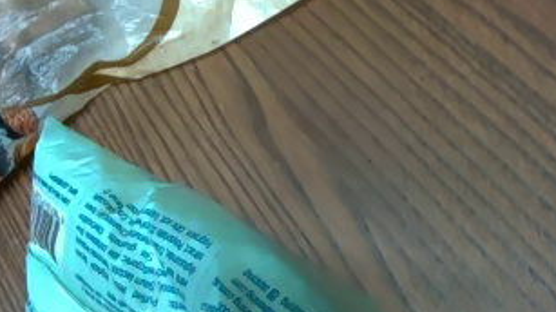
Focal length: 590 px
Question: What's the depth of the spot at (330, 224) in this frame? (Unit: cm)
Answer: 22.1 centimeters

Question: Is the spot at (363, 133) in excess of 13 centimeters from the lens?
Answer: Yes

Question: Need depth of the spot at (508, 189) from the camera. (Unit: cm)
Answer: 21.9 centimeters

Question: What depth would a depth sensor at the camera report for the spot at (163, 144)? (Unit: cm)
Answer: 23.7 centimeters

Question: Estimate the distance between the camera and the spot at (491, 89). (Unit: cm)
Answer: 23.1 centimeters

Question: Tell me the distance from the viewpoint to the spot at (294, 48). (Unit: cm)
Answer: 24.5 centimeters

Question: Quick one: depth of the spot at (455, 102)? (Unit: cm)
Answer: 23.1 centimeters

